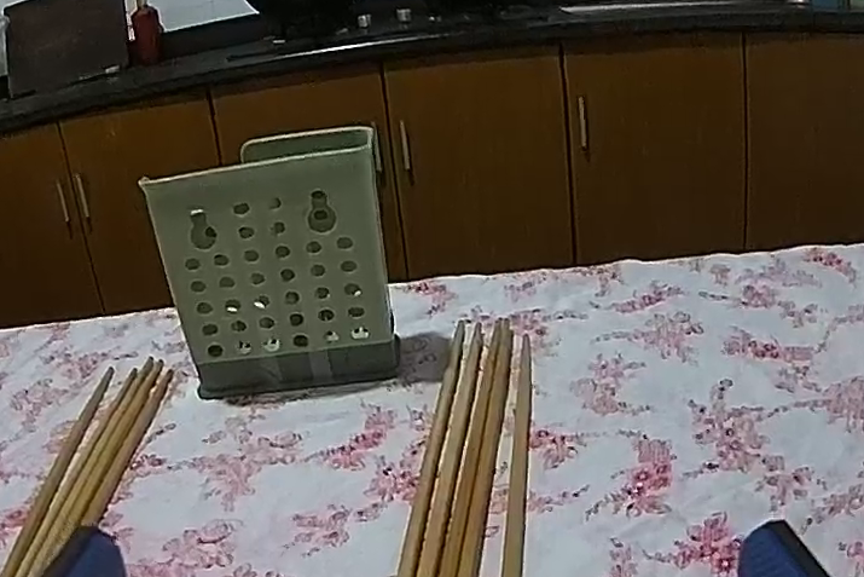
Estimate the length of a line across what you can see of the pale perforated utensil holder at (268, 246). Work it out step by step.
Actual size ~ 13.0 cm
Edges: (167, 277), (383, 251)
Apparent size = sqrt((383 - 167)**2 + (277 - 251)**2) = 218 px
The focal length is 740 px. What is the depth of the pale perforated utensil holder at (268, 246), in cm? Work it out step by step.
Depth = focal length * actual size / apparent size = 740 * 13.0 / 218 = 44.1 cm
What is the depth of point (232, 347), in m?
0.445
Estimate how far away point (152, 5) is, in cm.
193.0
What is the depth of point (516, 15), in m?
1.598
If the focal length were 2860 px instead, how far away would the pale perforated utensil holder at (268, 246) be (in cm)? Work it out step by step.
Depth = focal length * actual size / apparent size = 2860 * 13.0 / 218 = 170.6 cm
